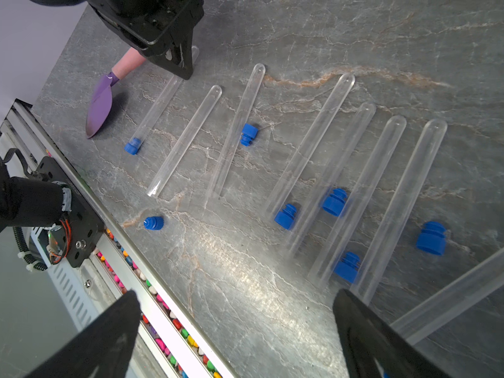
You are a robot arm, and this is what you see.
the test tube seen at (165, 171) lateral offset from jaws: left by 4 inches
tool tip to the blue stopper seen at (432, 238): 6 inches
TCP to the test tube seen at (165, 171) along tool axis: 7 inches
